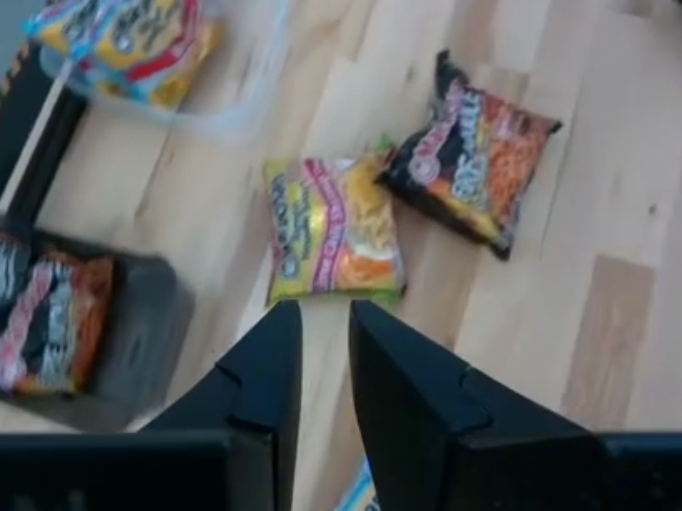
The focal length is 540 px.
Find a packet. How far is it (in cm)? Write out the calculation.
Position in the image: (461, 167)
Edges: (436, 218), (505, 102)
Size in the image = √((505 - 436)² + (218 - 102)²) = 135 px
Real size ≈ 11.1 cm
Distance = focal length · real size / size in the image = 540 · 11.1 / 135 = 44.4 cm
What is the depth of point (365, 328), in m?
0.091
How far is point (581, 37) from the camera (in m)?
0.485
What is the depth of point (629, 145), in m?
0.454
